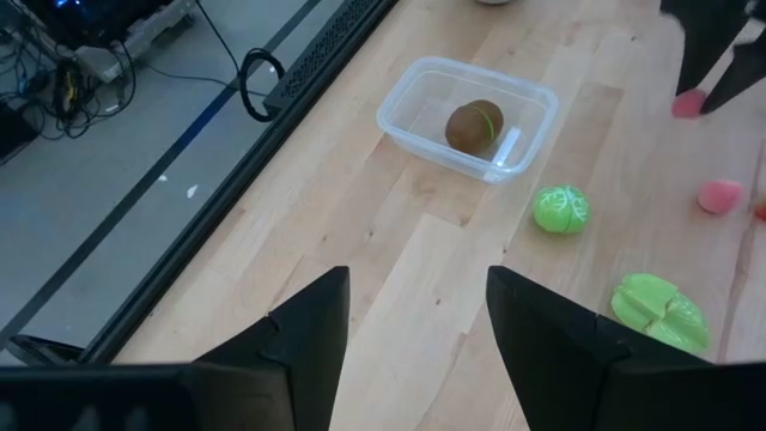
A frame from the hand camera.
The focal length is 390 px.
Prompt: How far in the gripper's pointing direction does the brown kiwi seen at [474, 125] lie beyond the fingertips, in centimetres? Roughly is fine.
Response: 32 cm

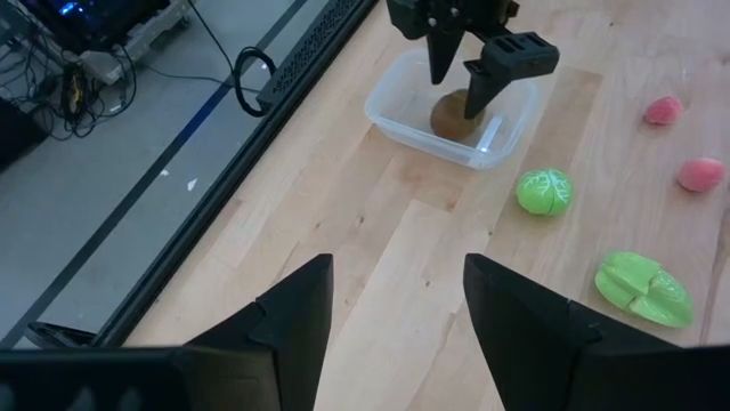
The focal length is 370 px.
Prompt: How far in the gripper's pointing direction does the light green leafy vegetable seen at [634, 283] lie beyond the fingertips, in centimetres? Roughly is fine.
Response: 16 cm

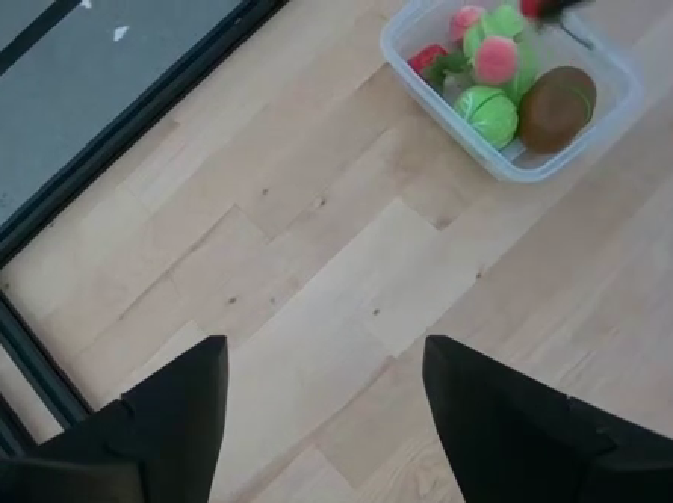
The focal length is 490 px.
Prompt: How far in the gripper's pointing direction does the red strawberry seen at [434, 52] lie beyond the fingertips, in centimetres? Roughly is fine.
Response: 34 cm

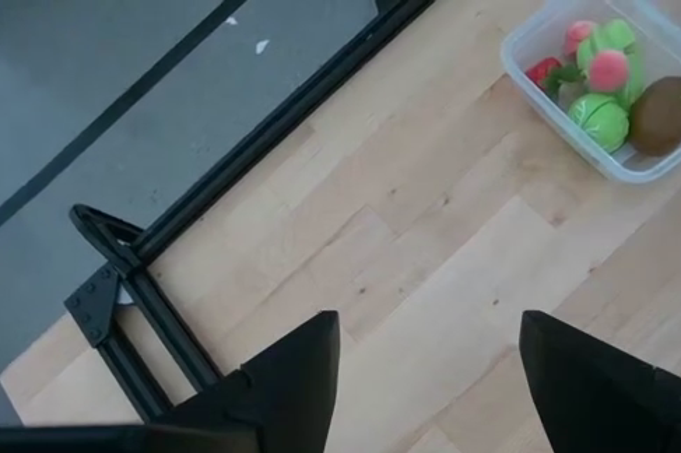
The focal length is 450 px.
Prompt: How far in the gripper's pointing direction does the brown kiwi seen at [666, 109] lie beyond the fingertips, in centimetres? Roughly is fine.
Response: 27 cm

